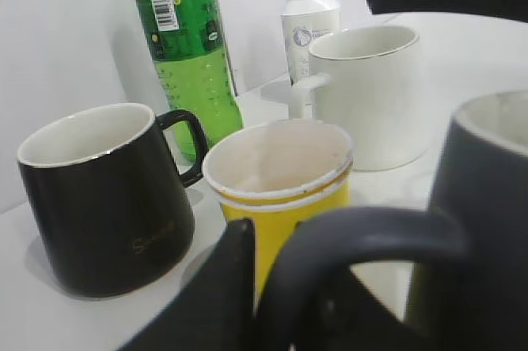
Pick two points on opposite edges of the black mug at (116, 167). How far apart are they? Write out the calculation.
Real span: about 11.8 cm
Edges: (97, 108), (154, 279)
Apparent span = sqrt((154 - 97)^2 + (279 - 108)^2) = 180 px
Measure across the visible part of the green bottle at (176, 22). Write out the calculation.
Real span: about 5.9 cm
Edges: (144, 30), (218, 13)
Apparent span = sqrt((218 - 144)^2 + (30 - 13)^2) = 76 px
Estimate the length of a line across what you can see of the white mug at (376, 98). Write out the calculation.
Real span: about 10.3 cm
Edges: (289, 109), (426, 92)
Apparent span = sqrt((426 - 289)^2 + (109 - 92)^2) = 138 px
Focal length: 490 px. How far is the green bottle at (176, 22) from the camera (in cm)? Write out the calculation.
Depth = focal length * real span / apparent span = 490 * 5.9 / 76 = 38.0 cm
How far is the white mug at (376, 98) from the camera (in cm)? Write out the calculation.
Depth = focal length * real span / apparent span = 490 * 10.3 / 138 = 36.6 cm
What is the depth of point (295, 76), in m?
0.491
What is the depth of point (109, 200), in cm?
26.4
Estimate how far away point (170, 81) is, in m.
0.394
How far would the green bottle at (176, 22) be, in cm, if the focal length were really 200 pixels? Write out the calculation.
Depth = focal length * real span / apparent span = 200 * 5.9 / 76 = 15.5 cm
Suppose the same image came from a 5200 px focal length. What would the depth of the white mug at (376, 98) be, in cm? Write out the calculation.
Depth = focal length * real span / apparent span = 5200 * 10.3 / 138 = 388.1 cm
